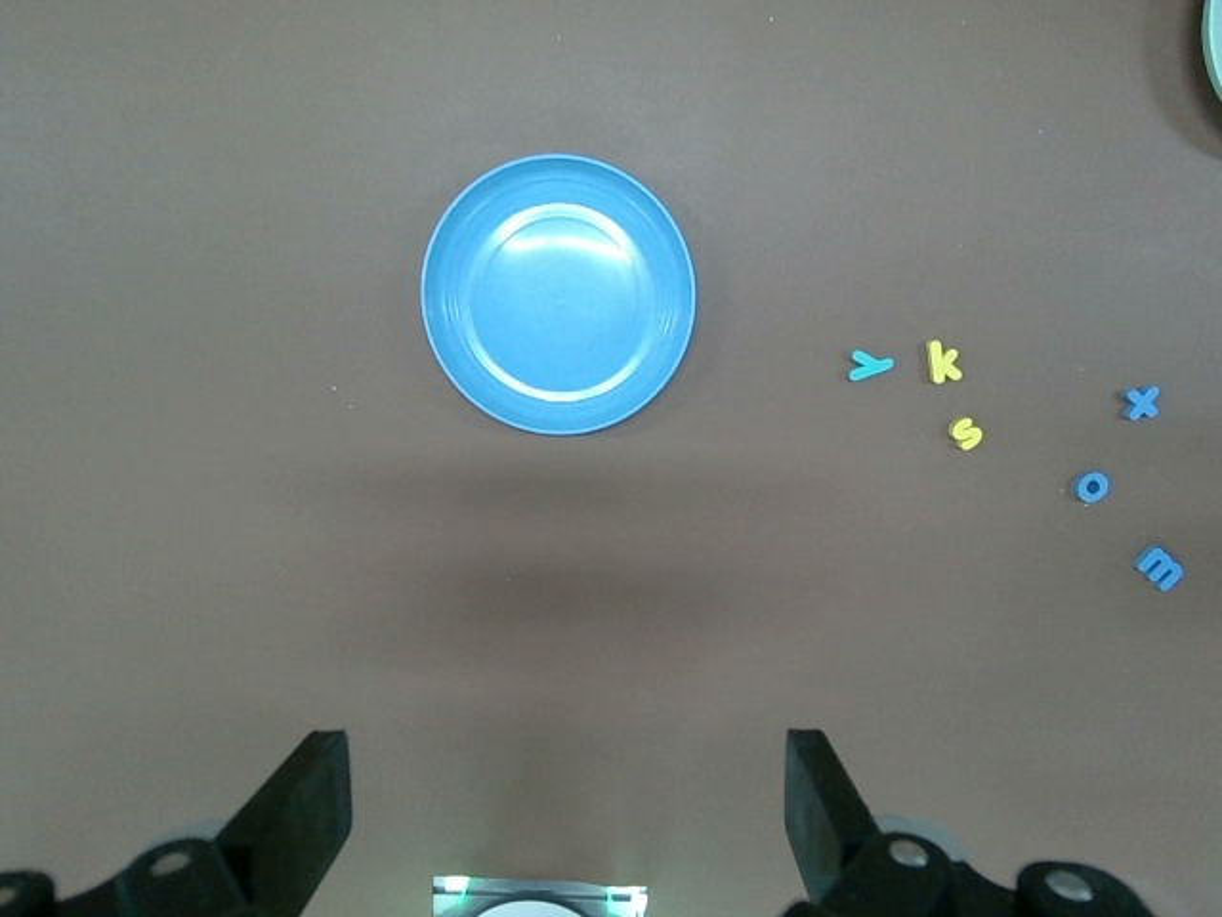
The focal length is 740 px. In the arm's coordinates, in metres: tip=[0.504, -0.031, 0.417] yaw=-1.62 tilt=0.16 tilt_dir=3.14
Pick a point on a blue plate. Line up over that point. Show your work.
Blue plate: at (558, 281)
Going straight down, the gripper lands at: (598, 414)
Error right in the picture ≈ -0.028 m
Error up in the picture ≈ 0.098 m
Picture right, in the arm's axes = (cos(yaw), sin(yaw)) = (cos(-1.62), sin(-1.62)) = (-0.049, -0.999)
Picture up, in the arm's axes = (-sin(yaw), cos(yaw)) = (0.999, -0.049)
Move = error right · picture right + error up · picture up = -0.028 · (-0.049, -0.999) + 0.098 · (0.999, -0.049) = (0.099, 0.023) m
Target = tip + move = (0.504, -0.031) + (0.099, 0.023) = (0.603, -0.008) m
Length of the move = √(0.099² + 0.023²) = 0.102 m
Lined up to begin with (within 0.02 m)? 0.102 ≥ 0.02, so no
